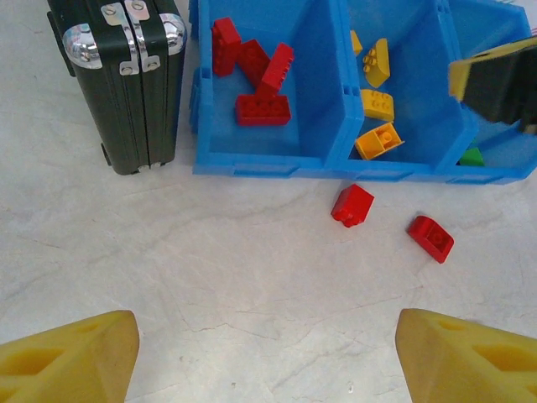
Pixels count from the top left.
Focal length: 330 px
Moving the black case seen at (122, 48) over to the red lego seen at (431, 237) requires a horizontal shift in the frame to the right.
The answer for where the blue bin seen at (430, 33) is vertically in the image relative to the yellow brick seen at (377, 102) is up.
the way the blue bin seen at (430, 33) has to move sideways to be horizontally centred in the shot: left.
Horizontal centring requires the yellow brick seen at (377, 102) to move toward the left.
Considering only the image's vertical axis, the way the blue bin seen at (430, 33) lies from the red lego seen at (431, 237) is up.
